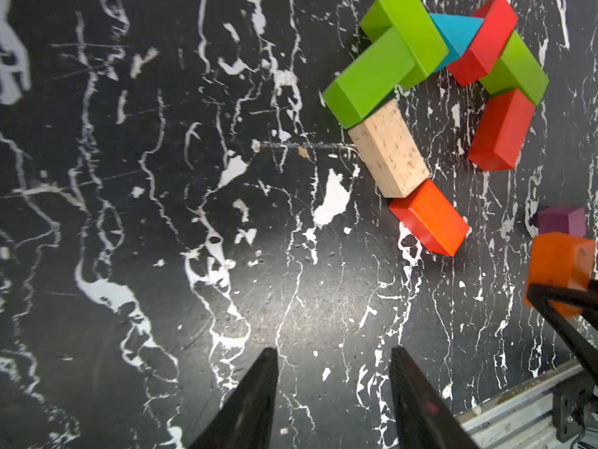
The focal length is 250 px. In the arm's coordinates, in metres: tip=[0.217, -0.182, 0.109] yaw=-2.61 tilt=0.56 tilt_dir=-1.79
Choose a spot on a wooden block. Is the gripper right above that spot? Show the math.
Wooden block: at (382, 137)
Where the gripper would land: (283, 285)
Offset right in the picture ≈ 0.063 m
Offset up in the picture ≈ 0.097 m
Picture right, in the arm's axes = (cos(yaw), sin(yaw)) = (cos(-2.61), sin(-2.61)) = (-0.862, -0.507)
Picture up, in the arm's axes = (-sin(yaw), cos(yaw)) = (0.507, -0.862)
Move = offset right · picture right + offset up · picture up = 0.063 · (-0.862, -0.507) + 0.097 · (0.507, -0.862) = (-0.005, -0.116) m
Goal = tip + move = (0.217, -0.182) + (-0.005, -0.116) = (0.212, -0.298) m
Distance to move = √((-0.005)² + (-0.116)²) = 0.116 m
Lined up (within 0.02 m)? 0.116 ≥ 0.02, so no
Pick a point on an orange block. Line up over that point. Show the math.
Orange block: at (424, 211)
Where the gripper would land: (283, 285)
Offset right in the picture ≈ 0.100 m
Offset up in the picture ≈ 0.050 m
Picture right, in the arm's axes = (cos(yaw), sin(yaw)) = (cos(-2.61), sin(-2.61)) = (-0.862, -0.507)
Picture up, in the arm's axes = (-sin(yaw), cos(yaw)) = (0.507, -0.862)
Move = offset right · picture right + offset up · picture up = 0.100 · (-0.862, -0.507) + 0.050 · (0.507, -0.862) = (-0.061, -0.094) m
Goal = tip + move = (0.217, -0.182) + (-0.061, -0.094) = (0.156, -0.276) m
Distance to move = √((-0.061)² + (-0.094)²) = 0.112 m
Lined up to begin with (within 0.02 m)? 0.112 ≥ 0.02, so no
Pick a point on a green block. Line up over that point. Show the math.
Green block: at (516, 72)
Where the gripper would land: (283, 285)
Offset right in the picture ≈ 0.193 m
Offset up in the picture ≈ 0.159 m
Picture right, in the arm's axes = (cos(yaw), sin(yaw)) = (cos(-2.61), sin(-2.61)) = (-0.862, -0.507)
Picture up, in the arm's axes = (-sin(yaw), cos(yaw)) = (0.507, -0.862)
Move = offset right · picture right + offset up · picture up = 0.193 · (-0.862, -0.507) + 0.159 · (0.507, -0.862) = (-0.086, -0.235) m
Goal = tip + move = (0.217, -0.182) + (-0.086, -0.235) = (0.131, -0.417) m
Distance to move = √((-0.086)² + (-0.235)²) = 0.250 m
Lined up to begin with (within 0.02 m)? 0.250 ≥ 0.02, so no
